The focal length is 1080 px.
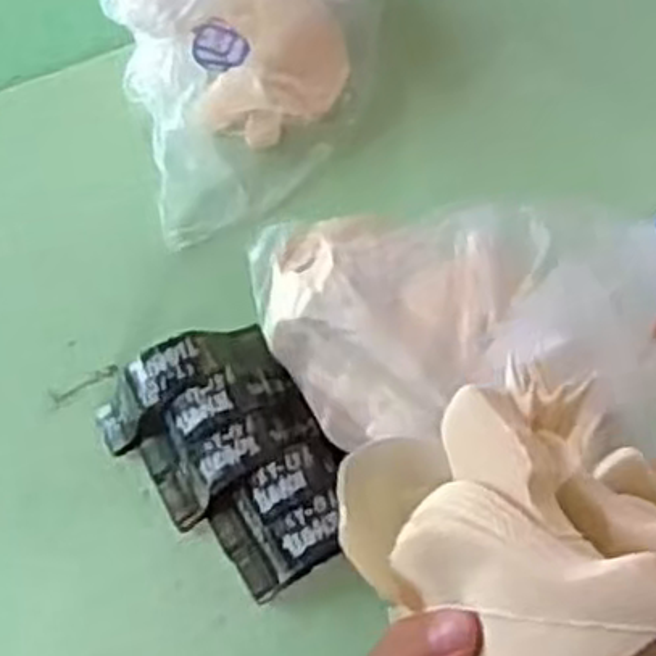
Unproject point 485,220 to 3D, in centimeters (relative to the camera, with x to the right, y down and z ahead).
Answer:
(9.1, -6.2, 60.9)

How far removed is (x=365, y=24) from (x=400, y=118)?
84mm

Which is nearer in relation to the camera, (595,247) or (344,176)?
(595,247)

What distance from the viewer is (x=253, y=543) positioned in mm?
697

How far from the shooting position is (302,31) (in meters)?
0.765

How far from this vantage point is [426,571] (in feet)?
1.202

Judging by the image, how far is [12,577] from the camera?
74.2cm

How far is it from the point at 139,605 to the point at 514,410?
1.377 ft

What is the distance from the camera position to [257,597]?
70.4 centimetres

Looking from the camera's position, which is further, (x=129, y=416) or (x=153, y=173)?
(x=153, y=173)

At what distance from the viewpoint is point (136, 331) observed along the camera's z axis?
0.771m

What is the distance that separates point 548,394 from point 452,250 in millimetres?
243

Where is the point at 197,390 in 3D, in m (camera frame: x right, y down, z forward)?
(-0.080, 0.038, 0.679)

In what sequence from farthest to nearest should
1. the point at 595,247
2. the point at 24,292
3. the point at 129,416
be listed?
the point at 24,292 > the point at 129,416 > the point at 595,247

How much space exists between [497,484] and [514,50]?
513 millimetres

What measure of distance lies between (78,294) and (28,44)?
0.214 meters

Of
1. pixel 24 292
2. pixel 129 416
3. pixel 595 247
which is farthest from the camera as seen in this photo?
pixel 24 292

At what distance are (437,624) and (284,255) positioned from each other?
380 millimetres

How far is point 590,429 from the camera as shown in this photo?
57.3 cm

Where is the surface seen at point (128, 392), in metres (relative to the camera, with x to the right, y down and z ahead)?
(-0.127, 0.040, 0.707)

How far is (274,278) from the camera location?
27.52 inches

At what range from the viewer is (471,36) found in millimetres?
806
